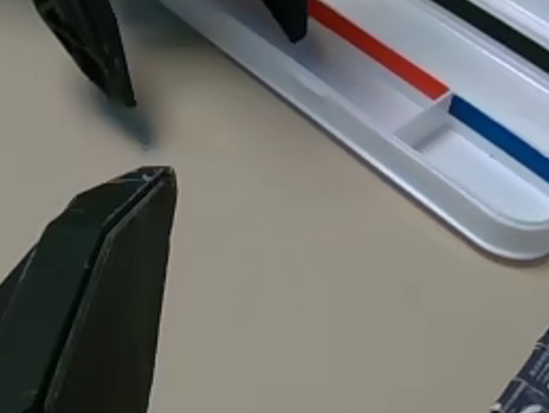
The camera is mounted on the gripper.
Operator: Assess if the spot at pixel (477, 326) is at a larger distance from the camera than the spot at pixel (30, 373). Answer yes or no.
Robot: Yes.
Operator: closer one? the spot at pixel (35, 196) / the spot at pixel (245, 58)
Robot: The spot at pixel (35, 196).
Operator: What distance separates the spot at pixel (505, 88) from the camera in meters?
Robot: Around 0.314 m.
Operator: Camera-to-spot at pixel (260, 171) range in meters?
Robot: Around 0.285 m.
Operator: I need the actual distance from the spot at pixel (75, 24) to the spot at pixel (477, 326), not the on-screen one. (Unit: meters)
Robot: Around 0.160 m.
Operator: At what distance from the camera does the spot at pixel (75, 24) appear in meters?
Robot: Around 0.277 m.
Operator: Give the 3D distance separating the spot at pixel (260, 171) and the spot at pixel (35, 196). (Unit: meters)
Robot: Around 0.073 m.
